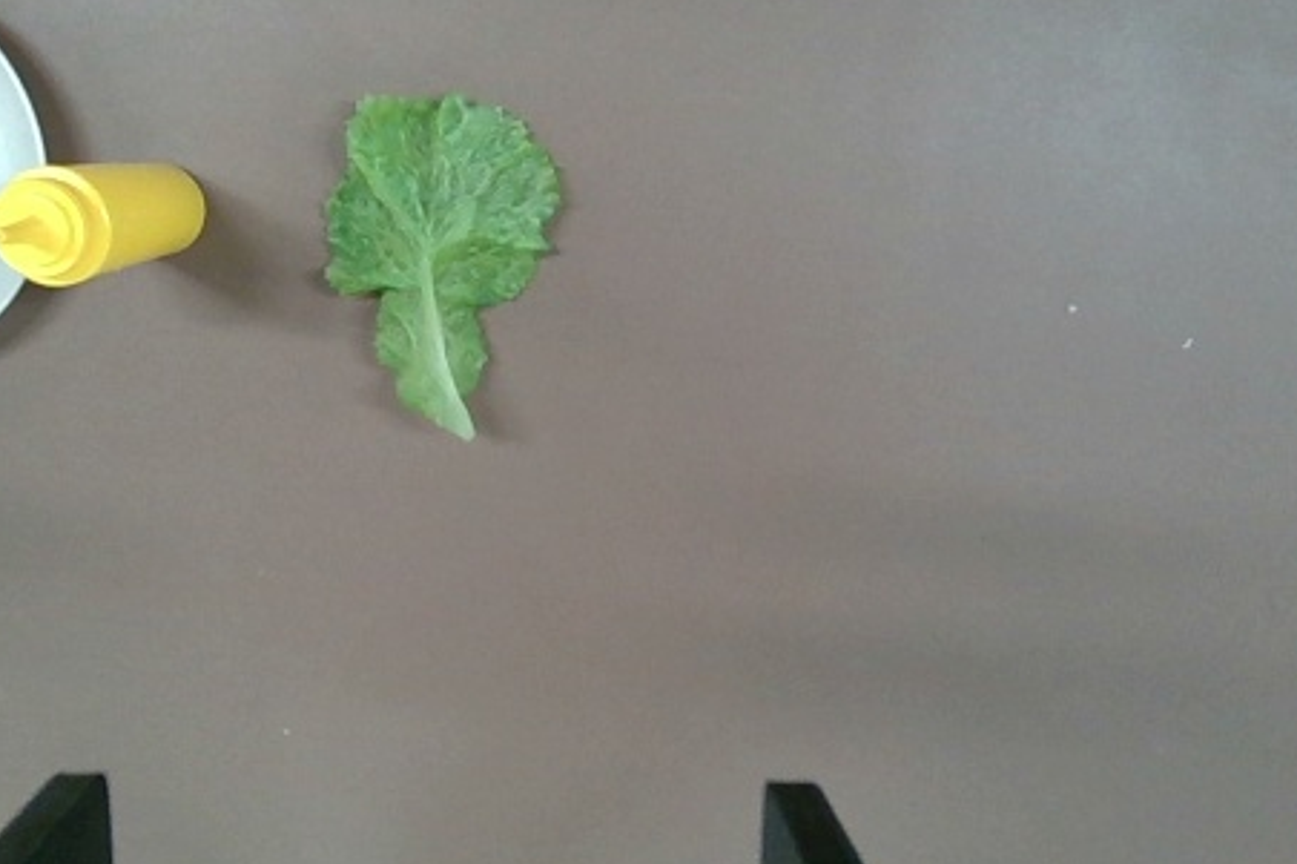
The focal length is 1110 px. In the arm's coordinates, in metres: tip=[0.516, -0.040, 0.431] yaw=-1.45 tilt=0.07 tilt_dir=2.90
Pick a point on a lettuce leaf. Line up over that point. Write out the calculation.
Lettuce leaf: at (446, 196)
Going straight down, the gripper lands at: (512, 367)
Error right in the picture ≈ -0.032 m
Error up in the picture ≈ 0.091 m
Picture right, in the arm's axes = (cos(yaw), sin(yaw)) = (cos(-1.45), sin(-1.45)) = (0.121, -0.993)
Picture up, in the arm's axes = (-sin(yaw), cos(yaw)) = (0.993, 0.121)
Move = error right × picture right + error up × picture up = -0.032 × (0.121, -0.993) + 0.091 × (0.993, 0.121) = (0.086, 0.043) m
Target = tip + move = (0.516, -0.040) + (0.086, 0.043) = (0.602, 0.003) m
Distance to move = √(0.086² + 0.043²) = 0.096 m
Lined up to begin with (within 0.02 m)? 0.096 ≥ 0.02, so no
